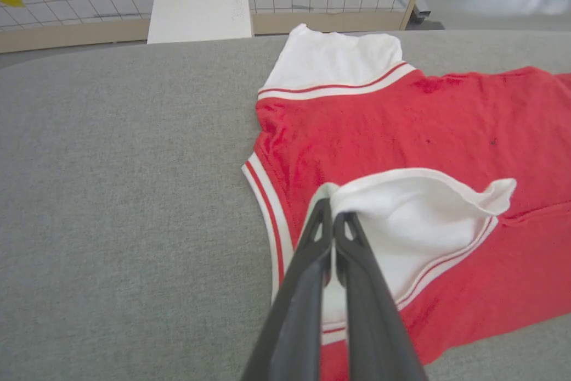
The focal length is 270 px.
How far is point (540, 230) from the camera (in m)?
0.217
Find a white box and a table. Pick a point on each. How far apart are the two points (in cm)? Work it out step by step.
White box: at (201, 19), depth ≈ 61.2 cm
Table: at (109, 165), depth ≈ 21.2 cm
Gap across the image ≈ 39.0 cm
Depth gap = 61.2 - 21.2 = 40.0 cm
Straight-line distance = sqrt(gap across the image^2 + depth gap^2) = sqrt(39.0^2 + 40.0^2) = 55.9 cm
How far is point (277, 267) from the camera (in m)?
0.187
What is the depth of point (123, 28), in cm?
71.2
